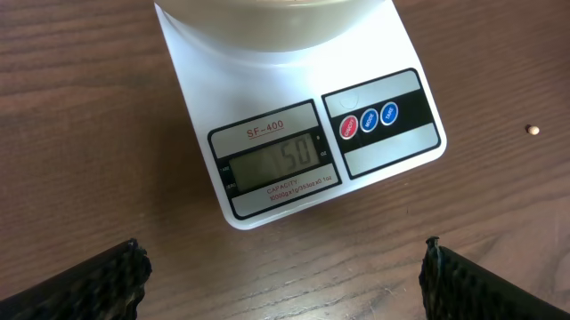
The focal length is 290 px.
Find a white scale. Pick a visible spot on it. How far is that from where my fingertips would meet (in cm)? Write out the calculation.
Where the fingertips would meet: at (284, 262), depth ≈ 9.5 cm
White scale: at (303, 133), depth ≈ 17.4 cm
Forward = object depth − fingertip depth = 17.4 − 9.5 = 7.9 cm
Right of the fingertips ≈ 1.1 cm
Down from the fingertips ≈ -5.0 cm
Distance = √(forward² + right² + down²) = √(7.9² + 1.1² + (-5.0)²) = 9.4 cm
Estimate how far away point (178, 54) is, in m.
0.17
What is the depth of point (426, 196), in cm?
19.5
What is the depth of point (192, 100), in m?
0.17
